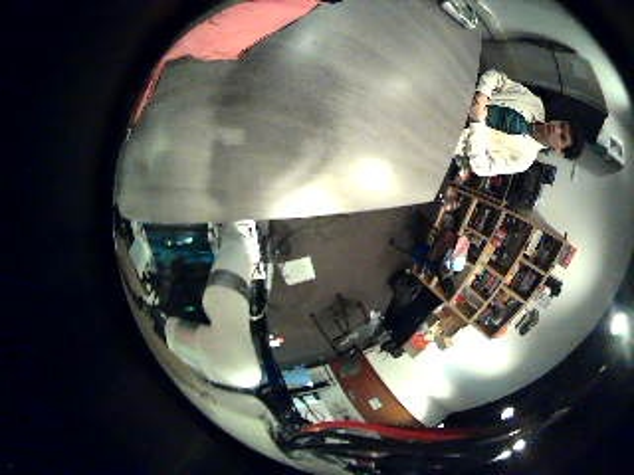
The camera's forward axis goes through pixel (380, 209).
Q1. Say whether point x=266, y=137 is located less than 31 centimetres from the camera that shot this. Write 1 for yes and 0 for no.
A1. 1

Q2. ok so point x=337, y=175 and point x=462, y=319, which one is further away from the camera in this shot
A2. point x=462, y=319

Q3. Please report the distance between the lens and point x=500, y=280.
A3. about 131.9 centimetres

